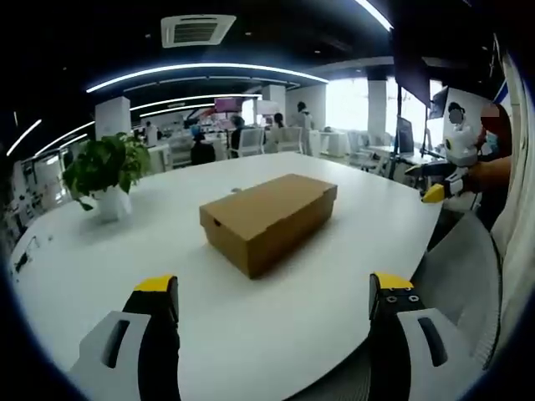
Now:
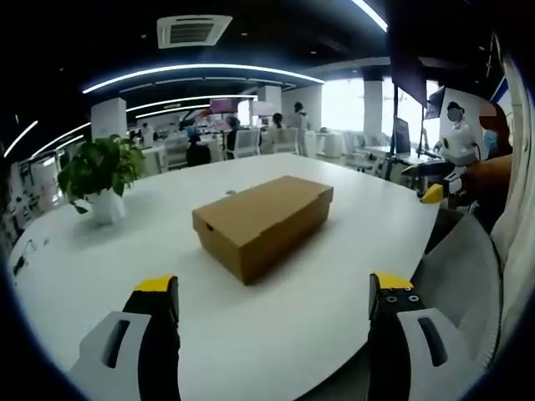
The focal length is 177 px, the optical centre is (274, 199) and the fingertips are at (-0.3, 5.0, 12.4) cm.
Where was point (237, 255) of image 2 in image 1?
[244, 249]
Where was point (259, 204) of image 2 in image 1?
[265, 200]
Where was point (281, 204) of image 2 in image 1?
[285, 201]
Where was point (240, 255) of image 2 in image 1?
[247, 249]
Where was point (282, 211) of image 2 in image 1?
[286, 208]
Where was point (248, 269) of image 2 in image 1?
[254, 263]
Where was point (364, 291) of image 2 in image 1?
[364, 290]
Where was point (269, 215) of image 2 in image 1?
[274, 212]
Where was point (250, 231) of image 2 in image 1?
[256, 226]
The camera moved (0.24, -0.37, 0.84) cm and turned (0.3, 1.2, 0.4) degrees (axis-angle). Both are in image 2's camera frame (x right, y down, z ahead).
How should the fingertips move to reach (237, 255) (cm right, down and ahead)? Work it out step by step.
Match in image 1: (244, 249)
Lens distortion: small
Corrected for the turn = (244, 249) rotated by (-0.3, -1.2, -0.4) degrees = (240, 250)
Disparity in y = 250 − 255 = -5 px, too small to triangulate
Estimated depth ≈ 23.9 cm
Right of the camera ≈ -5.2 cm
Down from the camera ≈ 8.0 cm
From the fingertips = (right, down, depth) − fingertips = (-5.2, 8.0, 23.9) − (-0.3, 5.0, 12.4) = (-4.9, 3.0, 11.5) cm
Between the fingers? no
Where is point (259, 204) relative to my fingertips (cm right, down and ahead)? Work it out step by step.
Match in image 1: (265, 200)
Lens distortion: small
Corrected for the turn = (265, 200) rotated by (-0.3, -1.2, -0.4) degrees = (261, 201)
Disparity in y = 201 − 204 = -3 px, too small to triangulate
Estimated depth ≈ 34.7 cm
Right of the camera = (x − centre x) × depth / focal length = (259 − 274) × 34.7 / 177 = -2.9 cm
Down from the camera = (y − centre y) × depth / focal length = (204 − 199) × 34.7 / 177 = 1.0 cm
From the fingertips = (right, down, depth) − fingertips = (-2.9, 1.0, 34.7) − (-0.3, 5.0, 12.4) = (-2.6, -4.0, 22.3) cm
Between the fingers? no
